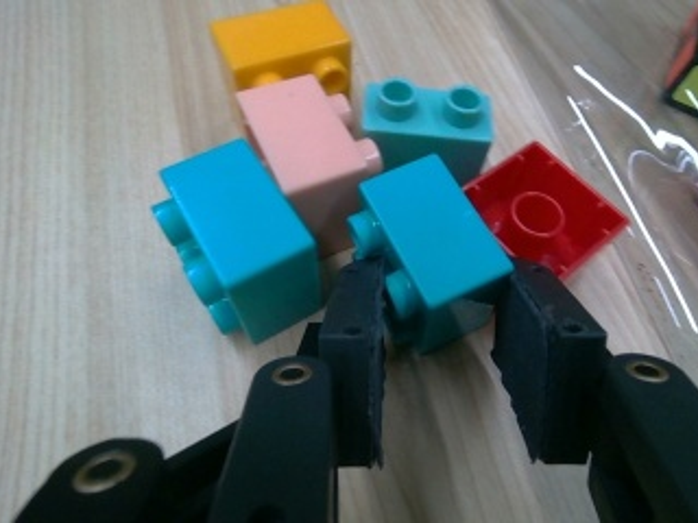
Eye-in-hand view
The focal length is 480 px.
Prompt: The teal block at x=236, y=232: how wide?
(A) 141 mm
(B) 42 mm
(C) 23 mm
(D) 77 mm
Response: (C)

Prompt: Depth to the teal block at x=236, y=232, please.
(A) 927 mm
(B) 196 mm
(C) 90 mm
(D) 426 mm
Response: (C)

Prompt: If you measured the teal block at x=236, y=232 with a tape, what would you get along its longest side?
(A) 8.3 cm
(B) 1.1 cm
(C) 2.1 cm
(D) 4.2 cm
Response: (D)

